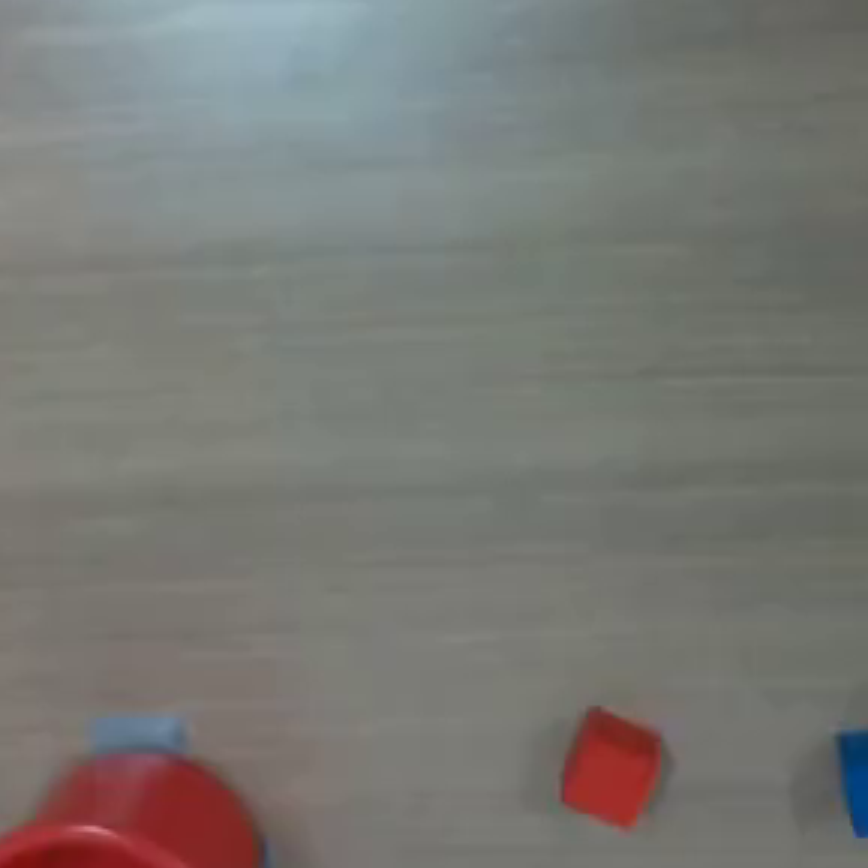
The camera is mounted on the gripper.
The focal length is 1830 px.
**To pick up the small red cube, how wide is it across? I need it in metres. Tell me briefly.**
I'd say 0.028 meters.

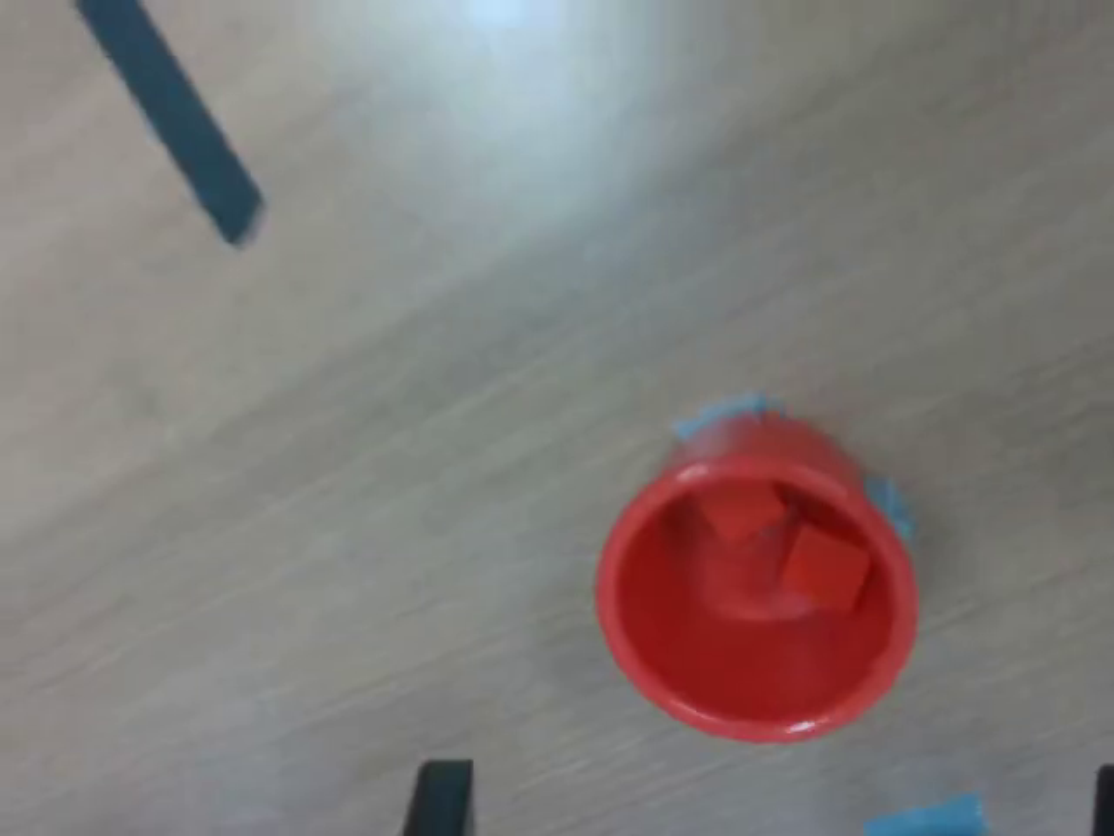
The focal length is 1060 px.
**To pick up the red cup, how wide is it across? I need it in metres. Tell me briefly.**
I'd say 0.097 meters.

